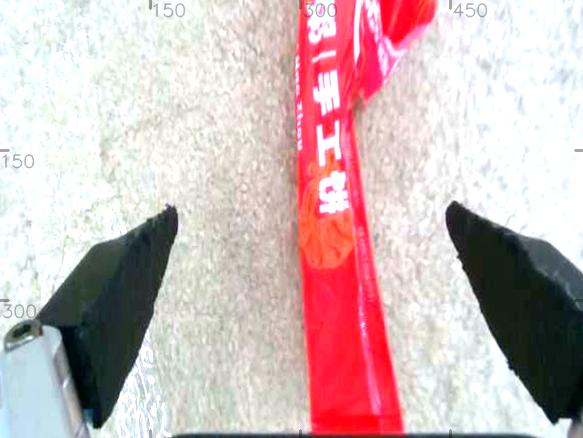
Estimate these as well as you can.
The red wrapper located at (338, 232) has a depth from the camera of 14.2cm.
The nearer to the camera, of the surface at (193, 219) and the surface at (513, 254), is the surface at (513, 254).
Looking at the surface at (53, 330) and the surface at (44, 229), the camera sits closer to the surface at (53, 330).
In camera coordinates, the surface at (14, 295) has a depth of 15.3cm.
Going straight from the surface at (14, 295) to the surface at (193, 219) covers 8.6cm.
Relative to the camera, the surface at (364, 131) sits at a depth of 17.6cm.
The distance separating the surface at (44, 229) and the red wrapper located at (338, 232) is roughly 14.0cm.
